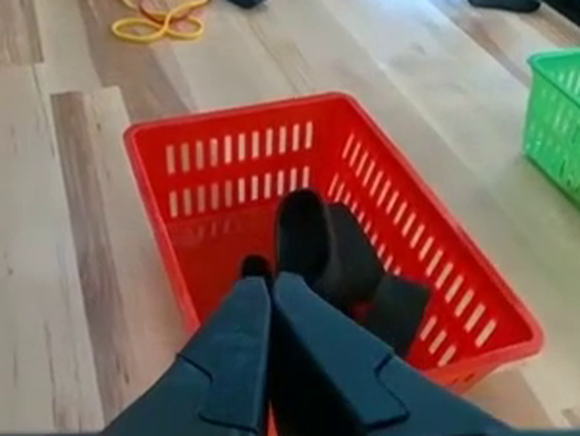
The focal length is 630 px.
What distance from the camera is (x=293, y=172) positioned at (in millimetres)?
319

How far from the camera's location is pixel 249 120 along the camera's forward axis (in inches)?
11.50

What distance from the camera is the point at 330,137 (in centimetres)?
31.3

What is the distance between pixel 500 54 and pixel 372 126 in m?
0.223

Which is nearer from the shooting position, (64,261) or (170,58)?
(64,261)

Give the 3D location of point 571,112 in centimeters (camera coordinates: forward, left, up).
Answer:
(33.4, -14.1, 5.4)

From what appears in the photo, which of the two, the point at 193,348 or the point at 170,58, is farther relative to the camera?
the point at 170,58

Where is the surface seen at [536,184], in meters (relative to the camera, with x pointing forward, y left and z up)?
(0.367, -0.136, 0.019)

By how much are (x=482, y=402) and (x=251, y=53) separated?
27.7cm

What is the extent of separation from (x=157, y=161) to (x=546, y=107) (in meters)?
0.212

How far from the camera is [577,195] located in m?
0.352

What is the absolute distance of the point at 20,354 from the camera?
0.249 m

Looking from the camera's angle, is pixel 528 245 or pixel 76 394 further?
pixel 528 245

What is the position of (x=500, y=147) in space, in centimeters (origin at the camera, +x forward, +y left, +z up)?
(38.9, -12.3, 4.2)

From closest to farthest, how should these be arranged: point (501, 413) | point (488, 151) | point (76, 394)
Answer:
point (76, 394) → point (501, 413) → point (488, 151)

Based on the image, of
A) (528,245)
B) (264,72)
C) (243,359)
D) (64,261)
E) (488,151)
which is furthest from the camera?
(264,72)

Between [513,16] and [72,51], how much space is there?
34.5 centimetres

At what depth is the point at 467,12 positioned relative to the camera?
0.512 m

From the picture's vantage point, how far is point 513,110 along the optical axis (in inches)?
16.44

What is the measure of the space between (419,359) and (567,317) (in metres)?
0.079

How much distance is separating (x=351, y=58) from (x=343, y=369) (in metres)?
0.395

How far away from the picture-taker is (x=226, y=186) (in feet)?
1.008

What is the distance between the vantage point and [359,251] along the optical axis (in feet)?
0.911
